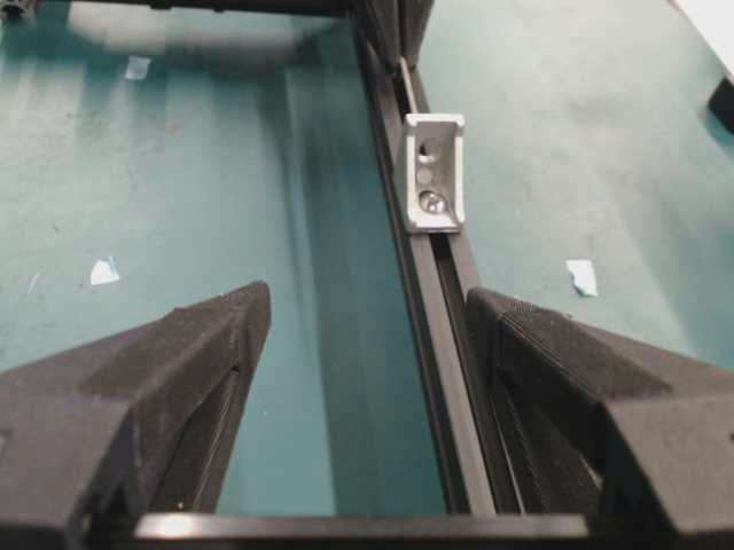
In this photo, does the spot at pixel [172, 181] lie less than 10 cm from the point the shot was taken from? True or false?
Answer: False
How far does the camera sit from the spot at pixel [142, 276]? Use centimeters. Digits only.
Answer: 25.9
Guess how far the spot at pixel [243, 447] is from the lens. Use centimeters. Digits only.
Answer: 22.0
